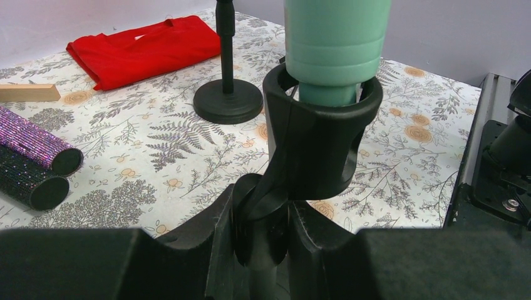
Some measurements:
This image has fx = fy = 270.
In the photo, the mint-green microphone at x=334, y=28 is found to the right of the gripper.
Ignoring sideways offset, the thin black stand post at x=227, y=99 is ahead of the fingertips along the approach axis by 24 cm.
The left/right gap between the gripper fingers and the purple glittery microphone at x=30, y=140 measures 26 cm to the left.
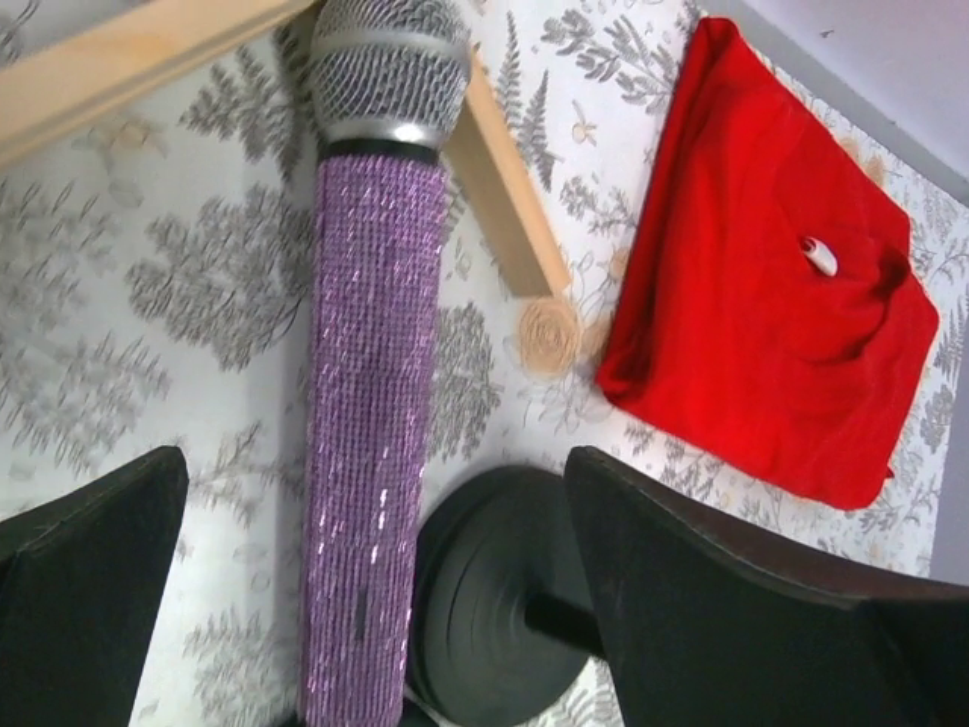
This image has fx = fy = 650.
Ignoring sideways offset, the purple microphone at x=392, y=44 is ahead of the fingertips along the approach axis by 10 cm.
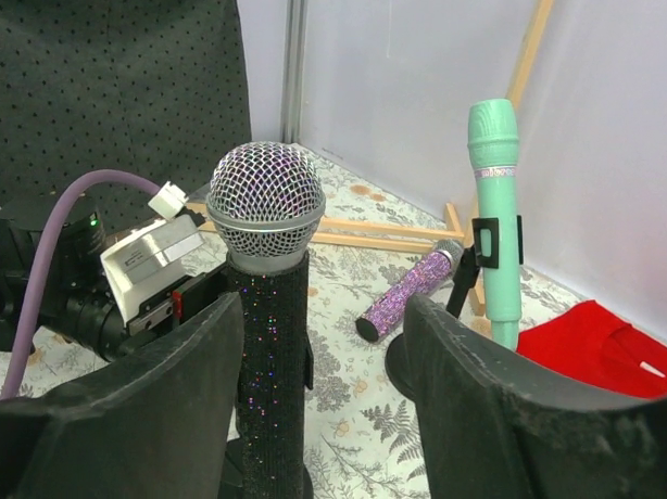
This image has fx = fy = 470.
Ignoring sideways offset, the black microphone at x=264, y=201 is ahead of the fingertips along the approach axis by 6 cm.
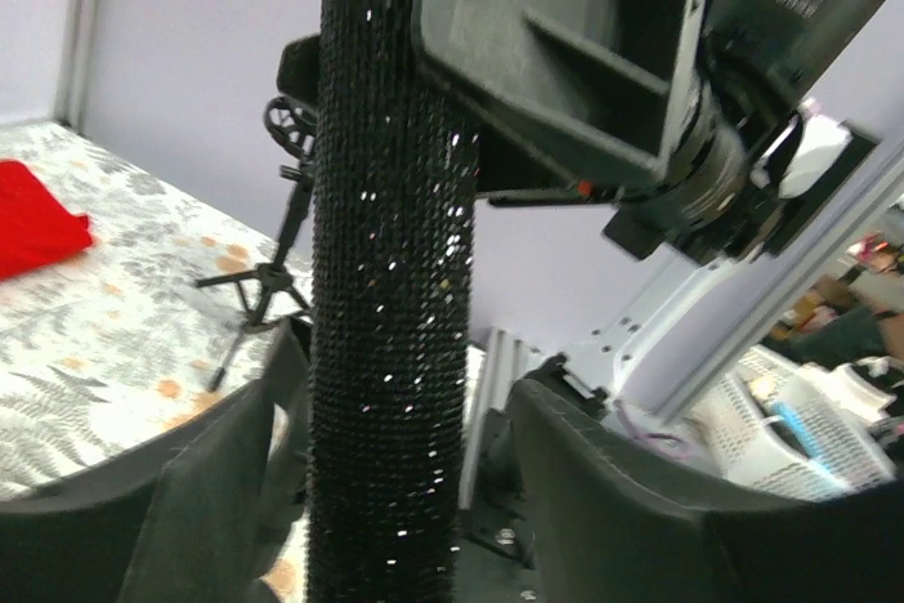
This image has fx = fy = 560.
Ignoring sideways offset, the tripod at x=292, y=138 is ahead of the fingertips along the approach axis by 40 cm.
